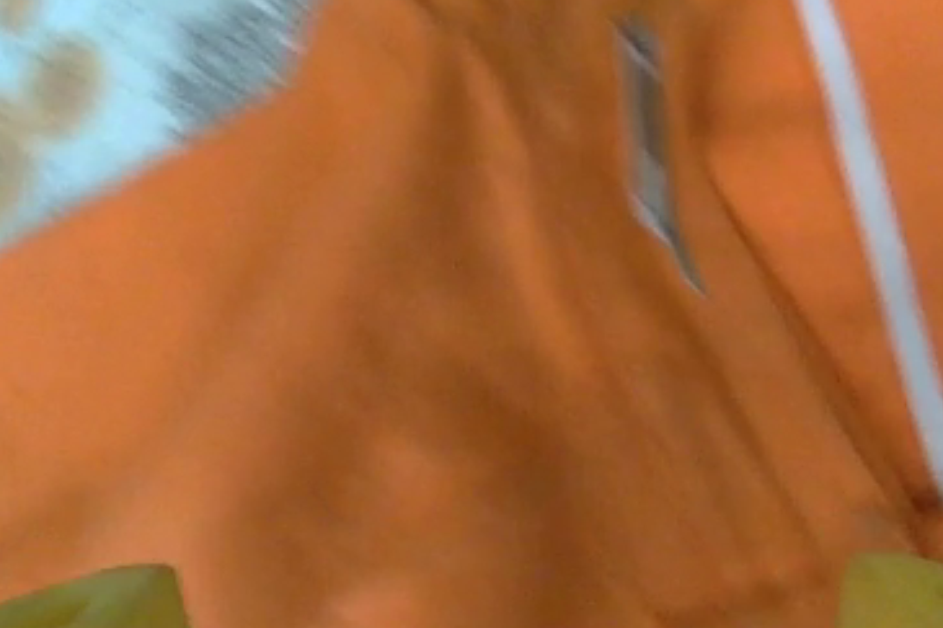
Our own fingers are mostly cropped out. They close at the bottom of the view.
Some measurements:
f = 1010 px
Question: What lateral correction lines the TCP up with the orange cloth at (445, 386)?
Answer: left by 1.2 cm

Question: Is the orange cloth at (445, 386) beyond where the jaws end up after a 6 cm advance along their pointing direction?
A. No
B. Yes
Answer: B. Yes

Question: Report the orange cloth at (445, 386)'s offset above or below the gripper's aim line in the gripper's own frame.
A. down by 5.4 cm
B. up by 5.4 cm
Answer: A. down by 5.4 cm

